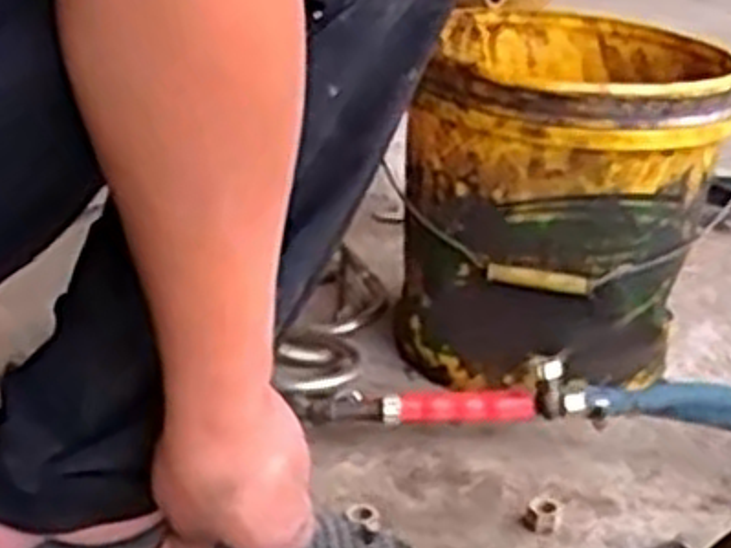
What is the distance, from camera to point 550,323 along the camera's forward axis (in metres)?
0.895

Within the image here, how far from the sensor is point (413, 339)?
96.7 cm

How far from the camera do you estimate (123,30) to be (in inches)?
17.41

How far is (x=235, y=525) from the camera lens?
1.885ft

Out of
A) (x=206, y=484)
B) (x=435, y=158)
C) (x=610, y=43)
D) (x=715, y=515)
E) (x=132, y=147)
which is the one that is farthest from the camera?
(x=610, y=43)

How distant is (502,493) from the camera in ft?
2.653

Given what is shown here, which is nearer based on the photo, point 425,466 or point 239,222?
point 239,222

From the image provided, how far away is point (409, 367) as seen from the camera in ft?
3.186

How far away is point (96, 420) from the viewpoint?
61.3 cm

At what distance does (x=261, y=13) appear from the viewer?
1.458ft

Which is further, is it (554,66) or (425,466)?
(554,66)

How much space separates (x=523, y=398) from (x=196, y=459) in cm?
35.5

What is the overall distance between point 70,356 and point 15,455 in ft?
0.190

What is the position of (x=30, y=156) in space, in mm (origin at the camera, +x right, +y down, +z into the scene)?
(-139, -49, 497)

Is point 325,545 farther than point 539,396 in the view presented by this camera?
No

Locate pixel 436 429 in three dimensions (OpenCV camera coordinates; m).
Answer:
(0.052, 0.113, 0.872)

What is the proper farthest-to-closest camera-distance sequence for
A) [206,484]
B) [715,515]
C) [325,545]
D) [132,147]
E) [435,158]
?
[435,158]
[715,515]
[325,545]
[206,484]
[132,147]

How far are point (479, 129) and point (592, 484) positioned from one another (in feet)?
0.855

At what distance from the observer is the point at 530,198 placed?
85.7 cm

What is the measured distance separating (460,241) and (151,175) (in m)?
0.445

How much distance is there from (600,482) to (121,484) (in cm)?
36.7

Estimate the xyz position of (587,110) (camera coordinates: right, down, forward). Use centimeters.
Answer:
(15.1, -11.1, 81.6)

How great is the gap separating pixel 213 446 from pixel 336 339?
0.411m
